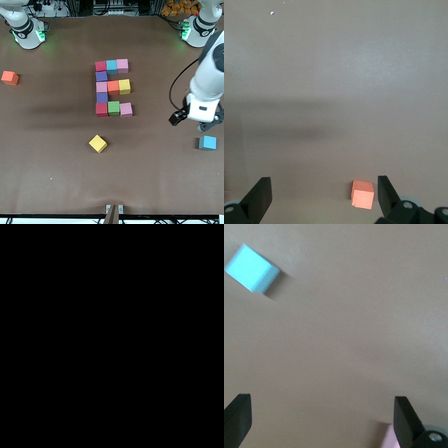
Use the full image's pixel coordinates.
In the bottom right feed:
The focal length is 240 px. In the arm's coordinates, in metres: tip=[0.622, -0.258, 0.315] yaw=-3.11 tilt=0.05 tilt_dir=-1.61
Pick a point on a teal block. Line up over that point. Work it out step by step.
Teal block: pixel (251, 269)
Spot straight below the gripper: (332, 341)
Offset right in the picture ~ -0.137 m
Offset up in the picture ~ 0.137 m
Picture right, in the arm's axes = (cos(yaw), sin(yaw)) = (cos(-3.11), sin(-3.11)) = (-1.000, -0.032)
Picture up, in the arm's axes = (-sin(yaw), cos(yaw)) = (0.032, -1.000)
Move = offset right * picture right + offset up * picture up = -0.137 * (-1.000, -0.032) + 0.137 * (0.032, -1.000) = (0.141, -0.133) m
Target = tip + move = (0.622, -0.258) + (0.141, -0.133) = (0.763, -0.391) m
Distance to move = sqrt(0.141**2 + (-0.133)**2) = 0.194 m
Lined up before the move (within 0.02 m)? 0.194 >= 0.02, so no
